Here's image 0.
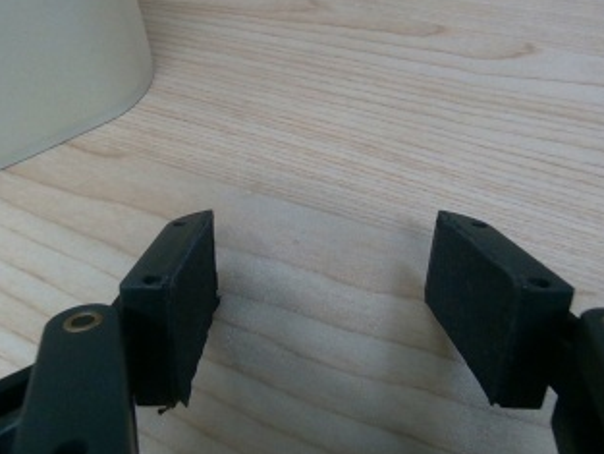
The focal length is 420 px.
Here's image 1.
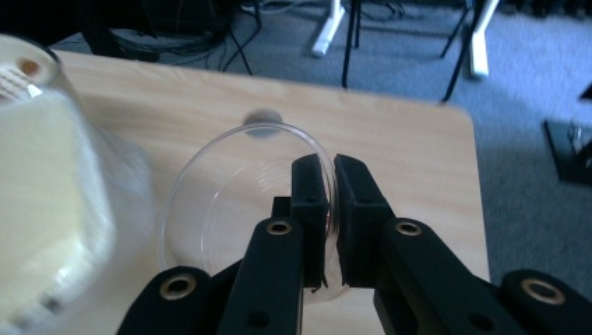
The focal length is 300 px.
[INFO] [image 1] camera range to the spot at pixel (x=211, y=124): 15 in.
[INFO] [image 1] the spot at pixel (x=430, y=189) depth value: 12 in.
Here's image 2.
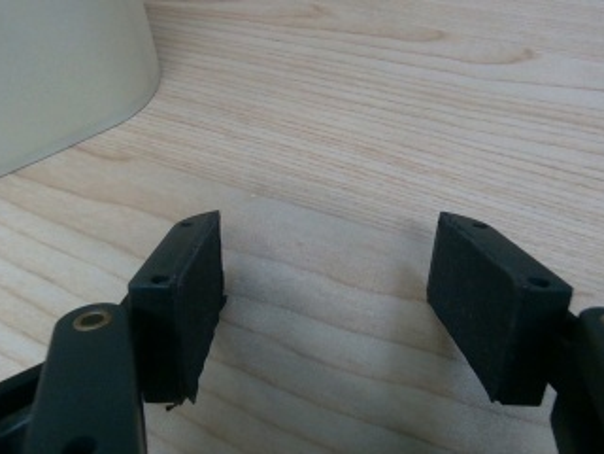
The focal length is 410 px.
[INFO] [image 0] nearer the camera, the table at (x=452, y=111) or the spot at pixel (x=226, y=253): The spot at pixel (x=226, y=253).
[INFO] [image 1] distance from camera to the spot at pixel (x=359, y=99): 16 in.
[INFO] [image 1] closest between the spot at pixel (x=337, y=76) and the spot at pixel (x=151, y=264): The spot at pixel (x=151, y=264).
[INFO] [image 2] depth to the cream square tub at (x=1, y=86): 4 in.
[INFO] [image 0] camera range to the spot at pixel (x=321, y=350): 4 in.
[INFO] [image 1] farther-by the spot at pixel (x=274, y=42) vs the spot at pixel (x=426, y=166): 52 in.
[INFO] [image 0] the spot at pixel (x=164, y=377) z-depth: 3 in.
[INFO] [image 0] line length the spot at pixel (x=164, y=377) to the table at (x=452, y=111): 5 in.
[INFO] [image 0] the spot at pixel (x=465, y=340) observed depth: 3 in.
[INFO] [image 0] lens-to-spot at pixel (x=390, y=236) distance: 5 in.
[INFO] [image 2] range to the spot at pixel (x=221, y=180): 5 in.
